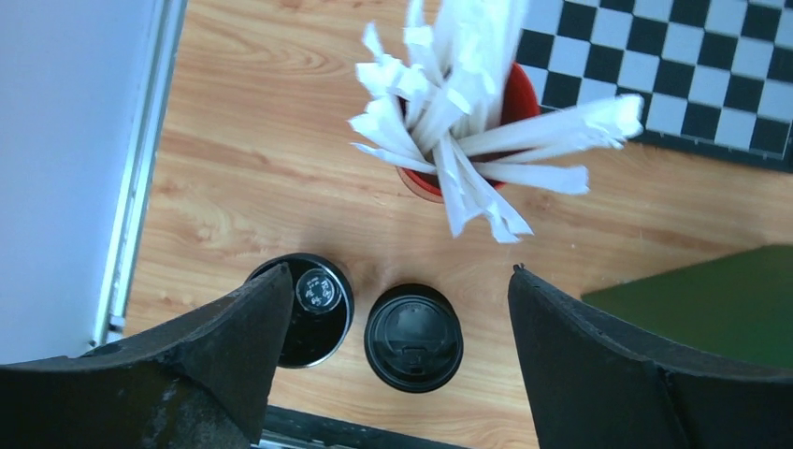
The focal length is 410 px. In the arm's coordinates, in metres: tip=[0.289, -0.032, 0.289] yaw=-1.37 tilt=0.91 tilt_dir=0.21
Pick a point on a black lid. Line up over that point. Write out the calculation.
Black lid: at (414, 334)
Where the gripper would land: (403, 249)
Error right in the image ~ 0.012 m
Error up in the image ~ -0.078 m
Image right, in the arm's axes = (cos(yaw), sin(yaw)) = (cos(-1.37), sin(-1.37)) = (0.199, -0.980)
Image up, in the arm's axes = (-sin(yaw), cos(yaw)) = (0.980, 0.199)
Move = error right * image right + error up * image up = 0.012 * (0.199, -0.980) + (-0.078) * (0.980, 0.199) = (-0.074, -0.027) m
New position = tip + move = (0.289, -0.032) + (-0.074, -0.027) = (0.215, -0.059) m
Distance to move = sqrt((-0.074)**2 + (-0.027)**2) = 0.079 m
Already lined up (within 0.02 m)? 0.079 >= 0.02, so no
